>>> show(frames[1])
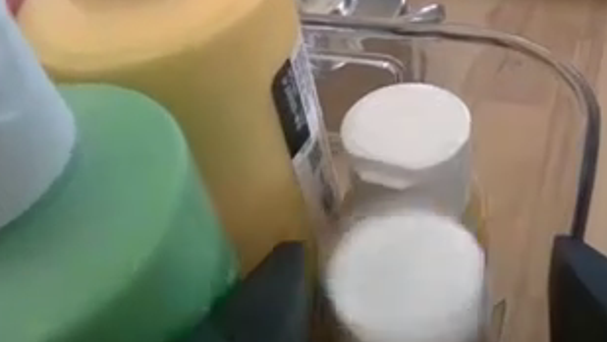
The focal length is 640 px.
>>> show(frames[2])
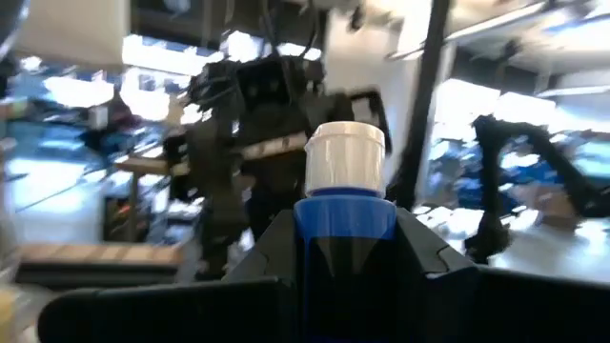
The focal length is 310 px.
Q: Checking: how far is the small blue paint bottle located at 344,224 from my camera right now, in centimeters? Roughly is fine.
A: The depth is 9 cm.
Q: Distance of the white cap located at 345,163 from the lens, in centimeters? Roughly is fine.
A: I'd say 9 cm.
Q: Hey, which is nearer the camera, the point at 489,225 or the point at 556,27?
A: The point at 489,225, I think.
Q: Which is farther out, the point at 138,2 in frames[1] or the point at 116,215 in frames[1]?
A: Looks like the point at 138,2 in frames[1].
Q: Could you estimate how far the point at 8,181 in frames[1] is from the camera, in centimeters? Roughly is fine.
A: Depth: 8 cm.
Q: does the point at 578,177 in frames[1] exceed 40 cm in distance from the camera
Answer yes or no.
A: No
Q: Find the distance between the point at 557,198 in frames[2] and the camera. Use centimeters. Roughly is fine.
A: Approximately 458 cm.
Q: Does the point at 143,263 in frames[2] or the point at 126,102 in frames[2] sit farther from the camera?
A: My answer is the point at 126,102 in frames[2].
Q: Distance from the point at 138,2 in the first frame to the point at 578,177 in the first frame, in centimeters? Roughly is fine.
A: Close to 19 cm.
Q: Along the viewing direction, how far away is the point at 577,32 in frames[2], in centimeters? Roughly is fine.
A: Estimated at 377 cm.
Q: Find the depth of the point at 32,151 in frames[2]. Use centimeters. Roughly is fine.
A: Roughly 350 cm.
